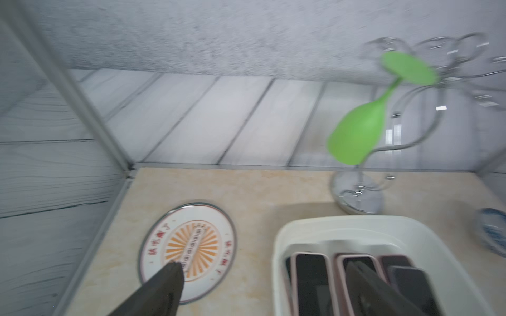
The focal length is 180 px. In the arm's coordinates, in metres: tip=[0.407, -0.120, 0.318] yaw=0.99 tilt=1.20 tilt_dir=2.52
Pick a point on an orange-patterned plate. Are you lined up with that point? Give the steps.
Orange-patterned plate: pixel (188, 246)
Going straight down, the gripper lands at: (242, 312)
Offset right in the picture ≈ -0.115 m
Offset up in the picture ≈ 0.100 m
Picture right, in the arm's axes = (cos(yaw), sin(yaw)) = (cos(0.99), sin(0.99)) = (0.549, 0.836)
Picture up, in the arm's axes = (-sin(yaw), cos(yaw)) = (-0.836, 0.549)
Move = offset right * picture right + offset up * picture up = -0.115 * (0.549, 0.836) + 0.100 * (-0.836, 0.549) = (-0.147, -0.041) m
Target = tip + move = (0.407, -0.120) + (-0.147, -0.041) = (0.260, -0.161) m
Length of the move = sqrt((-0.147)^2 + (-0.041)^2) = 0.153 m
Lined up (within 0.02 m)? 0.153 >= 0.02, so no
